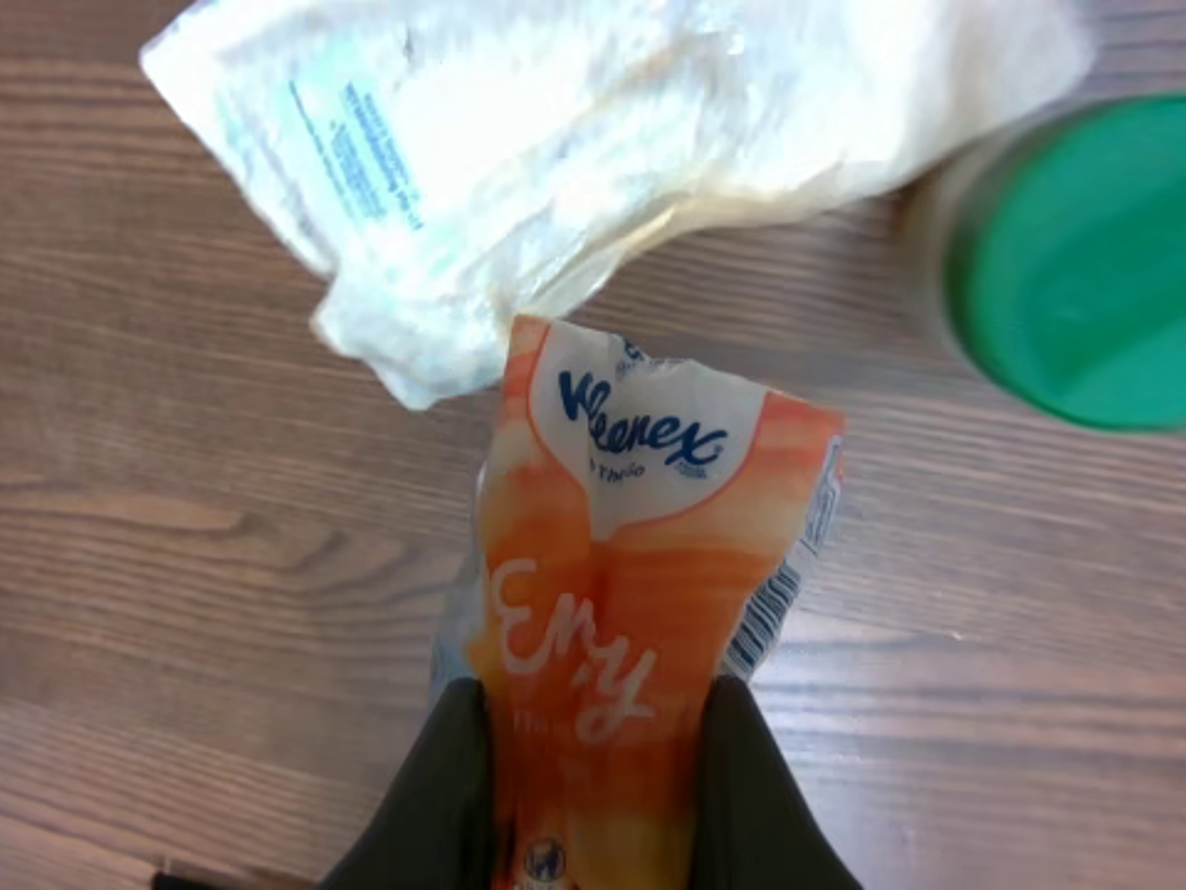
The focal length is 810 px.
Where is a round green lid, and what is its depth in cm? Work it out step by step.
Pixel: (1142, 258)
Edges: (1141, 100), (1141, 428)
Size in the image = 428 - 100 = 328 px
Actual size ~ 6.3 cm
Distance from the camera = focal length * actual size / size in the image = 810 * 6.3 / 328 = 15.6 cm
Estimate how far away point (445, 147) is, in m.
0.23
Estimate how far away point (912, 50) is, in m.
0.20
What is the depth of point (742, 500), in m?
0.09
